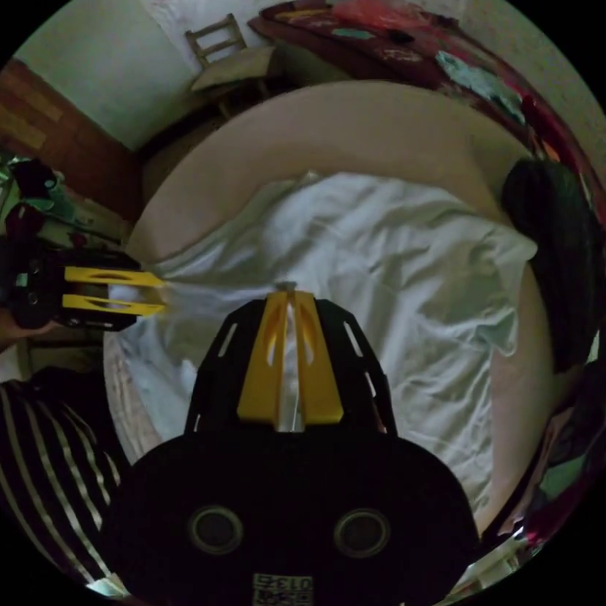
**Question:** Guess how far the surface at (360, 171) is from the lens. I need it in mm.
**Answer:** Relative to the camera, the surface at (360, 171) sits at a depth of 210 mm.

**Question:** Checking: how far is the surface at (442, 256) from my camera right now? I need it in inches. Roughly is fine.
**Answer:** Measured from the camera, the surface at (442, 256) is 7 in away.

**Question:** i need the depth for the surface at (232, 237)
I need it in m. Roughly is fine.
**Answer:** The range from the camera to the surface at (232, 237) is 0.22 m.

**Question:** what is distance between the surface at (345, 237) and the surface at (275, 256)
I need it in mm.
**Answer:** The Euclidean distance from the surface at (345, 237) to the surface at (275, 256) measures 74 mm.

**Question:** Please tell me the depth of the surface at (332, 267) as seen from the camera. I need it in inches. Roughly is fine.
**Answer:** Seen from the camera, the surface at (332, 267) lies at a depth of 8 in.

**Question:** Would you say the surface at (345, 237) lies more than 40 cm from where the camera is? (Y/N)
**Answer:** N

